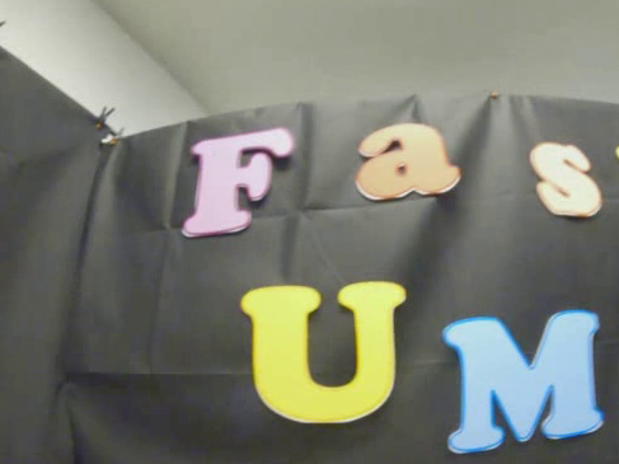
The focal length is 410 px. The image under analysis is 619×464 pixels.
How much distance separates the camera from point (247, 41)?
241.6cm

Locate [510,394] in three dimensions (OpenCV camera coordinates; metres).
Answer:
(0.408, 0.358, 0.683)

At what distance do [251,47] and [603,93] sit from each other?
2381 millimetres

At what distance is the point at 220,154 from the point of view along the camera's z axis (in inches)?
46.96

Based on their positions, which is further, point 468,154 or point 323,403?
point 468,154

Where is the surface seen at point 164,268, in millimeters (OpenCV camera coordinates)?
(-385, 99, 1027)

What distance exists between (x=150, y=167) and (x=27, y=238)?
18.47 inches

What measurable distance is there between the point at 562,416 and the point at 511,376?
5.89 inches

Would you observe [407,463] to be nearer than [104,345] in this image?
Yes

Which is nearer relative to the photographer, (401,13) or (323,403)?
(323,403)

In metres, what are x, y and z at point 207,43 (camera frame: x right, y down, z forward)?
(-0.689, -1.481, 2.439)

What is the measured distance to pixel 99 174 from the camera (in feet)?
4.101

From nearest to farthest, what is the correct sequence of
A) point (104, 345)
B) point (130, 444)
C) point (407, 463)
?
point (407, 463) < point (130, 444) < point (104, 345)

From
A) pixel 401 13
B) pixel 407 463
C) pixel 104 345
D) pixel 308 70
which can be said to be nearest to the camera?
pixel 407 463

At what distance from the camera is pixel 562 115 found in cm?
97.5

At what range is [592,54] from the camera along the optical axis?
6.123ft

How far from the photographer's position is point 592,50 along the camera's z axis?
6.030 ft

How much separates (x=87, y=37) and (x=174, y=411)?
7.371 ft

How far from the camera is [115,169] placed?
1.261 metres

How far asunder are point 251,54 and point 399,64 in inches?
38.43

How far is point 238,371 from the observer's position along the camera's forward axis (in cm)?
84.1

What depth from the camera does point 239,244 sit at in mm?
1023

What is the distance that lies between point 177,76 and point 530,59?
240.0cm
